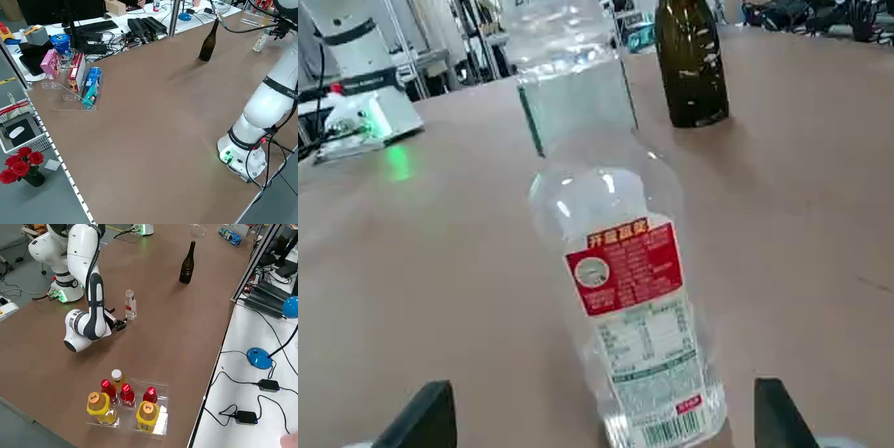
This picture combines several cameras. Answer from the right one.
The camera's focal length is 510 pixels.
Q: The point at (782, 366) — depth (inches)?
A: 10.4
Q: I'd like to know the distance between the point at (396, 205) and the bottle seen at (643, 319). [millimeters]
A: 594
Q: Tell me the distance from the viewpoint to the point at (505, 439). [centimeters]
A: 27.4
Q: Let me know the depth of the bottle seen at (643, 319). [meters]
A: 0.194
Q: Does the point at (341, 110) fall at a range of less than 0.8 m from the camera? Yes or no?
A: No
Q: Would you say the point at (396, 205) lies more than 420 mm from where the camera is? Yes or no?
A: Yes
